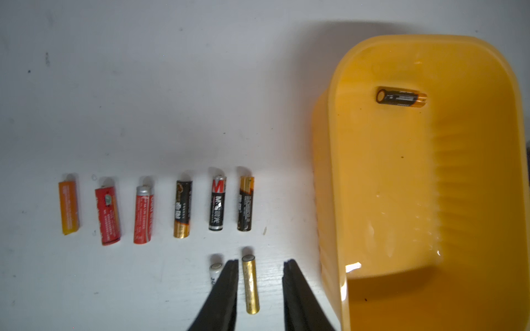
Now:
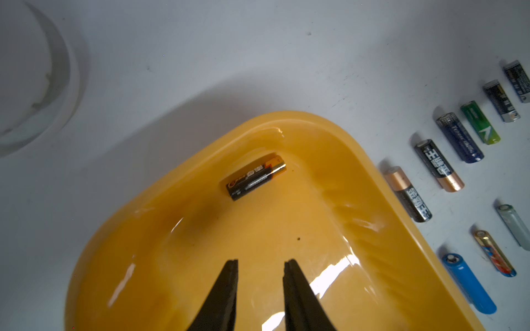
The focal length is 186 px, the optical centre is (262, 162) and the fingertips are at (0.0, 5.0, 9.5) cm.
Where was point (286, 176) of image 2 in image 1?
[414, 113]
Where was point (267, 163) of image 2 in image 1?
[415, 93]
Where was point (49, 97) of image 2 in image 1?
out of view
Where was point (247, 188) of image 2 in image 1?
[397, 98]
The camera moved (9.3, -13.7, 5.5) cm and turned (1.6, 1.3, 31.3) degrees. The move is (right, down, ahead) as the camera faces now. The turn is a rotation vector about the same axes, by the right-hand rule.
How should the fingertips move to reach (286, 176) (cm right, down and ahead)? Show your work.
In image 1: (414, 113)
Lens distortion: small
With the camera's turn undone = (414, 113) rotated by (-1.6, -1.3, -31.3) degrees = (361, 50)
Disparity in y = 50 - 176 = -126 px
Pixels from centre = 50 - 162 = -112 px
Depth = (focal length * move down - pixels from centre * move ahead) / disparity = (186 * (-13.7) - (-112) * 5.5) / (-126) = (-2548.2 - (-616)) / (-126) = -1932.2 / (-126) = 15.3 cm
Right of the camera = (x - centre x) * depth / focal length = (286 - 262) * 15.3 / 186 = 2.0 cm
Down from the camera = (y - centre y) * depth / focal length = (176 - 162) * 15.3 / 186 = 1.2 cm
From the fingertips = (right, down, depth) - fingertips = (2.0, 1.2, 15.3) - (0.0, 5.0, 9.5) = (2.0, -3.8, 5.8) cm
Would the fingertips close on that exact spot? no
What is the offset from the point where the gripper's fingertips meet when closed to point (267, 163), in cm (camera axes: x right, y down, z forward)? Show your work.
In image 1: (415, 93)
Lens distortion: small
With the camera's turn undone = (415, 93) rotated by (-1.6, -1.3, -31.3) degrees = (351, 34)
Disparity in y = 34 - 163 = -129 px
Pixels from centre = 34 - 162 = -128 px
Depth = (focal length * move down - pixels from centre * move ahead) / disparity = (186 * (-13.7) - (-128) * 5.5) / (-129) = (-2548.2 - (-704)) / (-129) = -1844.2 / (-129) = 14.3 cm
Right of the camera = (x - centre x) * depth / focal length = (267 - 262) * 14.3 / 186 = 0.4 cm
Down from the camera = (y - centre y) * depth / focal length = (163 - 162) * 14.3 / 186 = 0.1 cm
From the fingertips = (right, down, depth) - fingertips = (0.4, 0.1, 14.3) - (0.0, 5.0, 9.5) = (0.4, -4.9, 4.8) cm
Would the fingertips close on that exact spot? no
